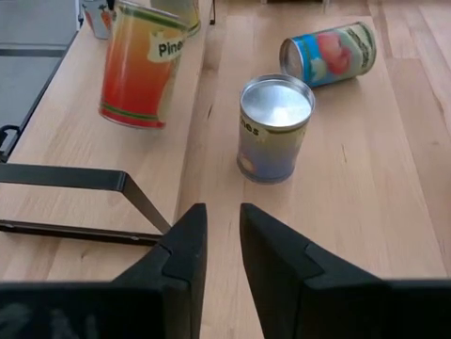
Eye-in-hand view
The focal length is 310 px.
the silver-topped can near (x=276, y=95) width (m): 0.060
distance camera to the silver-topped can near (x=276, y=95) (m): 0.284
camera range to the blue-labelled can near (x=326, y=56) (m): 0.356
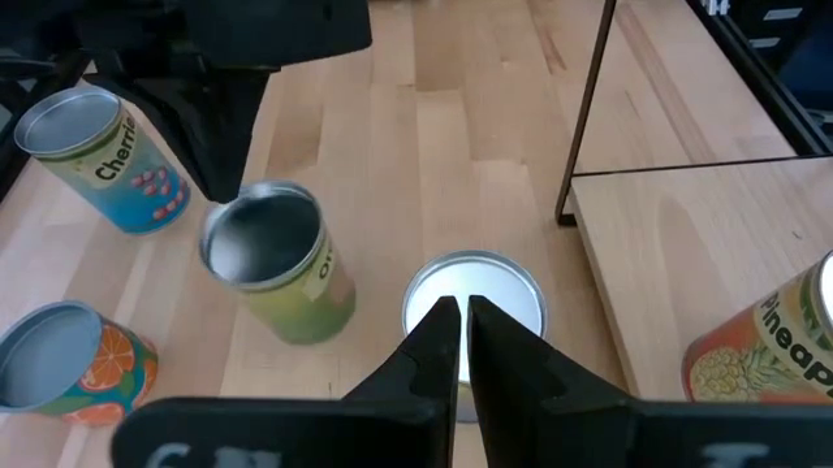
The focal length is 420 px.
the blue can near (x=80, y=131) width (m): 0.065
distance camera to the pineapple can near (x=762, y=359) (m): 0.167
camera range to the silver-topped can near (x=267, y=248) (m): 0.221
